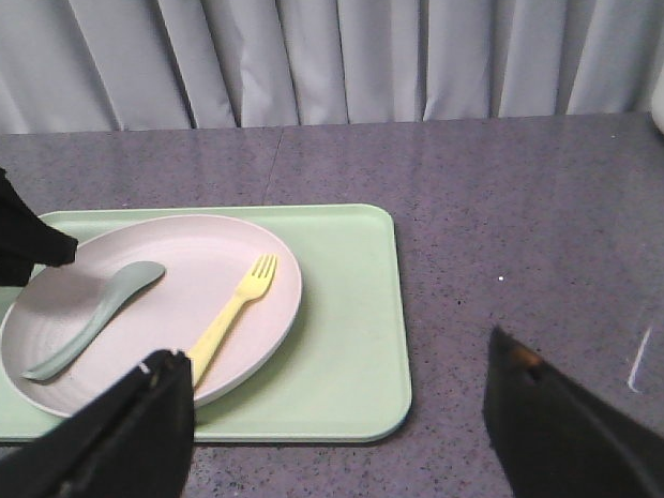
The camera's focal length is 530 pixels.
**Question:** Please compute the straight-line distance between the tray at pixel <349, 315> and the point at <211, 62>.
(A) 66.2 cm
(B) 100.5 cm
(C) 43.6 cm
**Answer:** C

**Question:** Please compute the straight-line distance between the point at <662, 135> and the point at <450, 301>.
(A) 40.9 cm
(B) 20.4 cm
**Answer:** A

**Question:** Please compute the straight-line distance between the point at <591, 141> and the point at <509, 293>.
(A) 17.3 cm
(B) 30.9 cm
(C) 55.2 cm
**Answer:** B

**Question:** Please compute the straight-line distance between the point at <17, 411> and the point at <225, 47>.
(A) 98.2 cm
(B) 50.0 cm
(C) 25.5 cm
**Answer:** B

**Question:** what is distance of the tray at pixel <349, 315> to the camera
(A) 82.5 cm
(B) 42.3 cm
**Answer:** B

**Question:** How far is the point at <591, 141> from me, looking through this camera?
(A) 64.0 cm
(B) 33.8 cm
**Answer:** A

